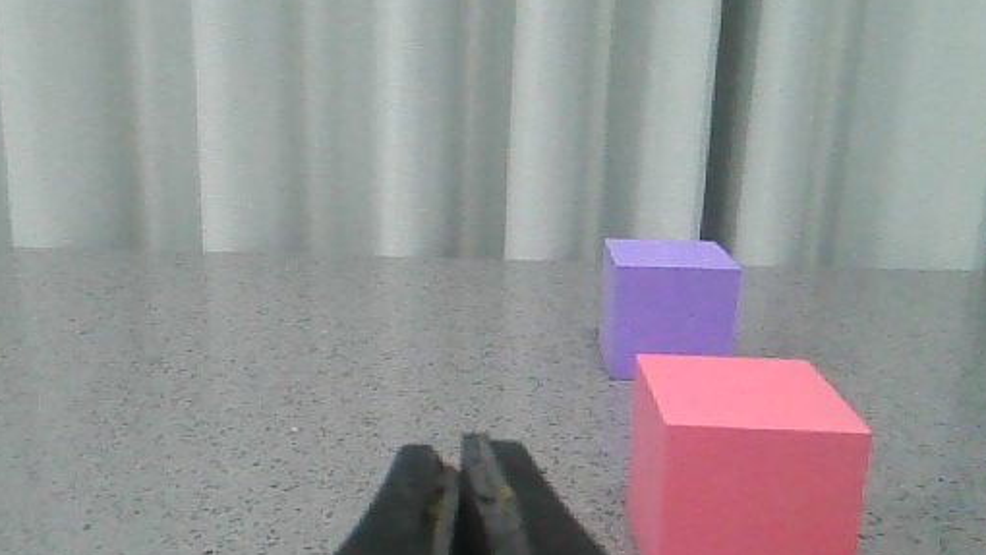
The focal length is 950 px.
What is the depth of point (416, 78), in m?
0.693
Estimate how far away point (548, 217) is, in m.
0.720
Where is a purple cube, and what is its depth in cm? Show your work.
Location: (667, 289)
Endpoints: (602, 309), (735, 309)
Apparent size = 735 - 602 = 133 px
Actual size ≈ 6.5 cm
Distance from the camera = focal length × actual size / apparent size = 950 × 6.5 / 133 = 46.4 cm
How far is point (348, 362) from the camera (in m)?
0.497
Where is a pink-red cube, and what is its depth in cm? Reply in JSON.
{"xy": [749, 447], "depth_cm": 28.0}
